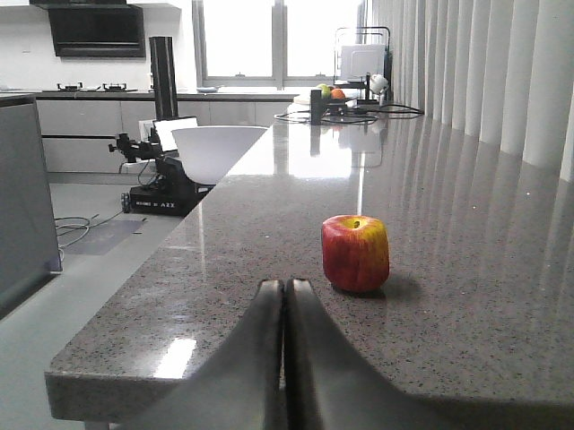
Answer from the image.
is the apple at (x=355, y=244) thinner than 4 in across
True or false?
true
